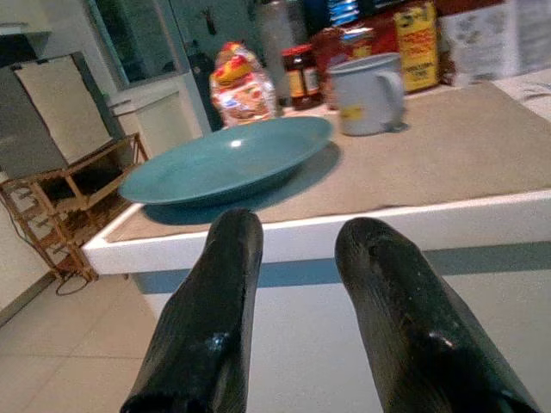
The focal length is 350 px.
closest to lens, the spot at pixel column 352, row 272 or the spot at pixel column 472, row 275 ... The spot at pixel column 352, row 272
less depth (the spot at pixel column 187, row 163 vs the spot at pixel column 408, row 138) ... The spot at pixel column 408, row 138
nearer item, the spot at pixel column 231, row 112 vs the spot at pixel column 514, row 52 ... The spot at pixel column 514, row 52
camera range to the spot at pixel column 435, row 116 ... 401 mm
straight-line distance the spot at pixel column 408, row 138 to the spot at pixel column 187, row 163 ... 268 mm
3D distance between the spot at pixel column 231, row 112 and the spot at pixel column 352, row 272 ... 536 mm
the spot at pixel column 435, row 116 to the spot at pixel column 514, row 52 straight line ... 162 mm
